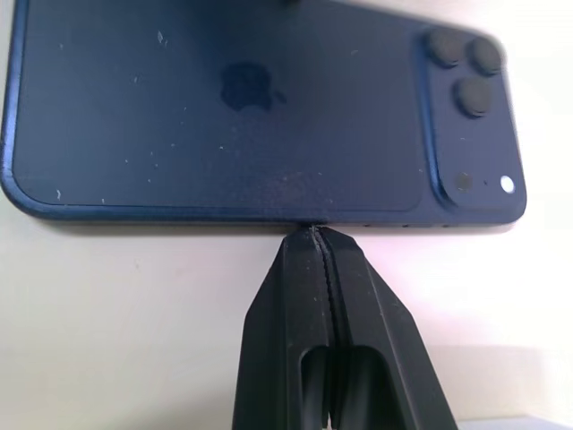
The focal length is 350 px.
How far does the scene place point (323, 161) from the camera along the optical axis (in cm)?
10.0

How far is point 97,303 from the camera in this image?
8.5 centimetres

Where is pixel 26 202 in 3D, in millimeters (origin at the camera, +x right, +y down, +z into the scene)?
(-56, -3, 76)

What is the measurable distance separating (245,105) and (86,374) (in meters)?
0.078

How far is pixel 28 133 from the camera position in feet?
0.260

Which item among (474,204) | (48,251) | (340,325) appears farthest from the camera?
(474,204)

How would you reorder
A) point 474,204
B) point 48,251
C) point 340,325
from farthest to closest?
point 474,204, point 48,251, point 340,325

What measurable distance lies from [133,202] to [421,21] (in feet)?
0.382

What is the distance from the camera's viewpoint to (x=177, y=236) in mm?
92

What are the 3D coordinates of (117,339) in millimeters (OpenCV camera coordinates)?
(-40, 30, 85)

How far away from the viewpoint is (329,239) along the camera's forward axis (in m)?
0.080

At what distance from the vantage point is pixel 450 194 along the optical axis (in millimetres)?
114

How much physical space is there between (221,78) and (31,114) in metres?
0.046

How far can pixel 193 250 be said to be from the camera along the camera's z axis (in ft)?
0.304

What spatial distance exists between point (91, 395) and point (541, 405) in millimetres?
141

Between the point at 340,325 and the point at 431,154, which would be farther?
the point at 431,154

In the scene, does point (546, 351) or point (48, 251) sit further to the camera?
point (546, 351)

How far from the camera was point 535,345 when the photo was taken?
4.95 inches

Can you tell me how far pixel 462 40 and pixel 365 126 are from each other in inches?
2.24

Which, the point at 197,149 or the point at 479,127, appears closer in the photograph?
the point at 197,149

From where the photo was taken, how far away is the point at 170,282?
9.0cm

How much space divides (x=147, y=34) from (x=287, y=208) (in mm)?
58

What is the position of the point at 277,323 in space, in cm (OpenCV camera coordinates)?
(-0.1, 1.9, 6.0)
